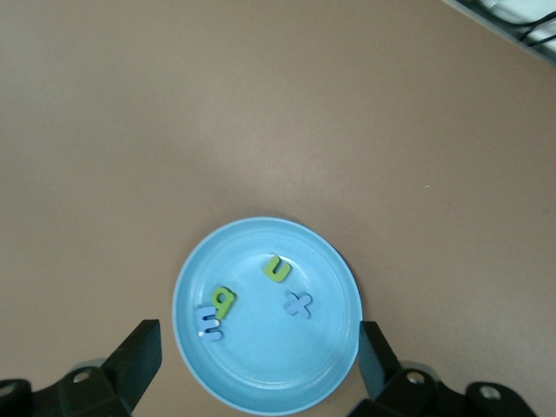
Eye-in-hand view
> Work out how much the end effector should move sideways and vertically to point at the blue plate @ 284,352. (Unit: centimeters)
In the wrist camera view, aligning the jaws with the blue plate @ 284,352 takes a move of 1.4 centimetres to the right and 10.2 centimetres down.
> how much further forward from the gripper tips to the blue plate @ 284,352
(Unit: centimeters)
In the pointing direction, the distance still to close between the jaws and the blue plate @ 284,352 is 18.2 centimetres.
